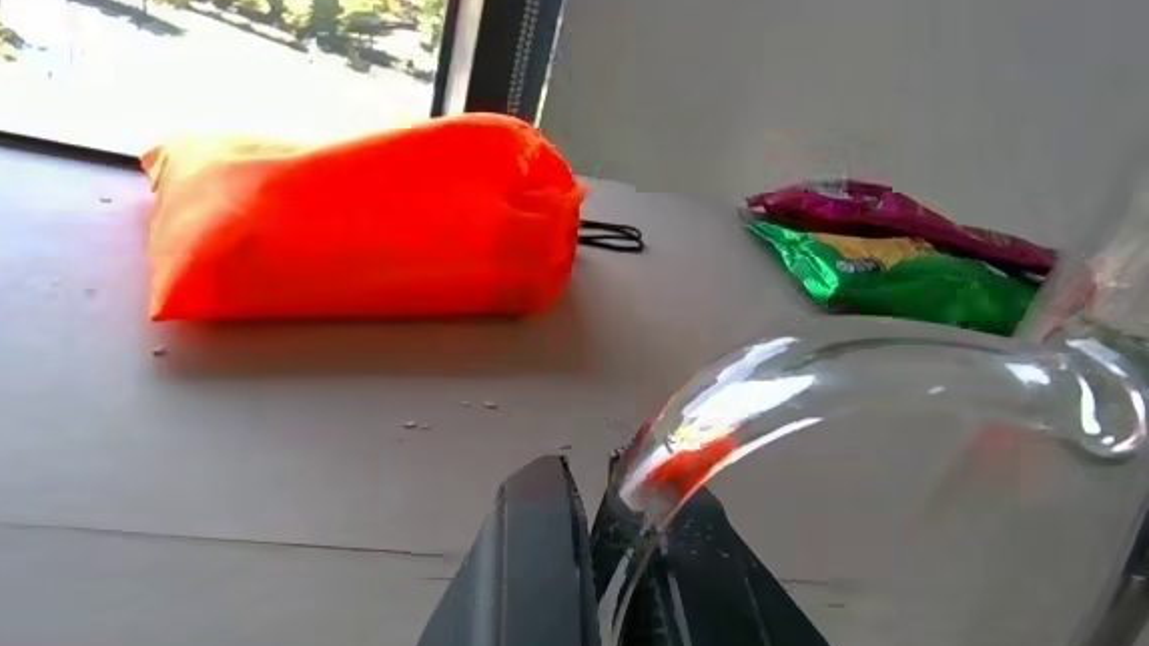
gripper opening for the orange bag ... 6.4 centimetres
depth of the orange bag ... 29.2 centimetres
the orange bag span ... 16.4 centimetres
